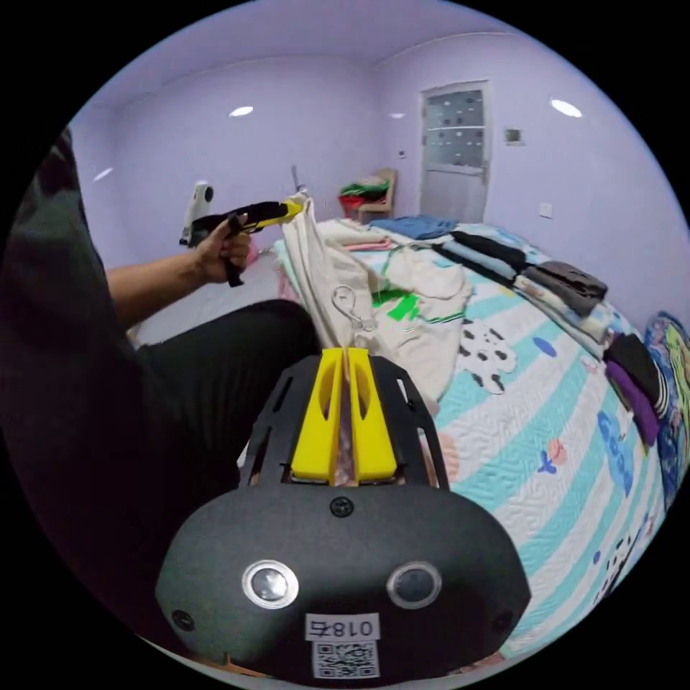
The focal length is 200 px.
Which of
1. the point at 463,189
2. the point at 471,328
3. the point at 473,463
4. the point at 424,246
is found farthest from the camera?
the point at 463,189

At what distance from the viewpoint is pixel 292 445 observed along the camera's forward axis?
0.066 metres

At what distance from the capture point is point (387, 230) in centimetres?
82.8

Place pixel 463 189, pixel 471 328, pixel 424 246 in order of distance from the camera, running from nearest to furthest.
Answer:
pixel 471 328, pixel 424 246, pixel 463 189

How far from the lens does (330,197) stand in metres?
1.983

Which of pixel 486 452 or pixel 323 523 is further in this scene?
pixel 486 452

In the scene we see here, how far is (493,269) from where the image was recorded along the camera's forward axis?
0.561 meters

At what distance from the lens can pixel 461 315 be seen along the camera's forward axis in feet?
1.356

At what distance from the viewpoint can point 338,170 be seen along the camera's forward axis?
1768 mm

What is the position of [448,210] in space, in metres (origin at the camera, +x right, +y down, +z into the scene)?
(0.989, -1.318, 1.486)

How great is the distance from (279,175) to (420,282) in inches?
87.74

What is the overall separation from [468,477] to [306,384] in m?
0.261

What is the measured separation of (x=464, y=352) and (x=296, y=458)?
0.358m

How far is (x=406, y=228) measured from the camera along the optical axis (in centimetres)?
78.6

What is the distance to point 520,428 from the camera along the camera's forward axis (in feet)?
0.740

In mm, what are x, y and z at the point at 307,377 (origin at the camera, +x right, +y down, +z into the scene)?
(-17, 12, 96)

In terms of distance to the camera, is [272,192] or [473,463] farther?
[272,192]

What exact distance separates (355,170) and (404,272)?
87.82 inches

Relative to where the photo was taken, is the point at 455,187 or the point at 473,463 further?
the point at 455,187

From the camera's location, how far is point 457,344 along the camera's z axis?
34.3cm

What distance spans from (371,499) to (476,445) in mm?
262

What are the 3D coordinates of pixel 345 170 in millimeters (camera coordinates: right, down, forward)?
(22, -2067, 1783)

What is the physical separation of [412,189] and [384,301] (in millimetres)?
2099
